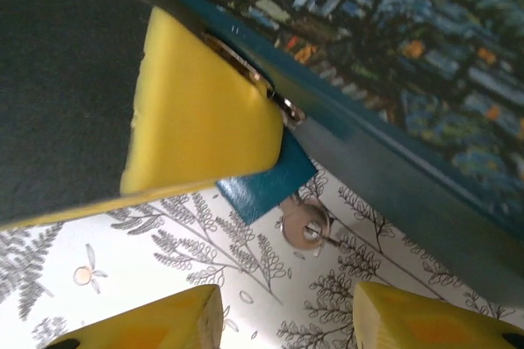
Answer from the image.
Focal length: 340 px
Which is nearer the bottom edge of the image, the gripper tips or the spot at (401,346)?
the spot at (401,346)
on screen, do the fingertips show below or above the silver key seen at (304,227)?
below
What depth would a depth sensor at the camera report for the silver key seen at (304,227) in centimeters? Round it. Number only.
14
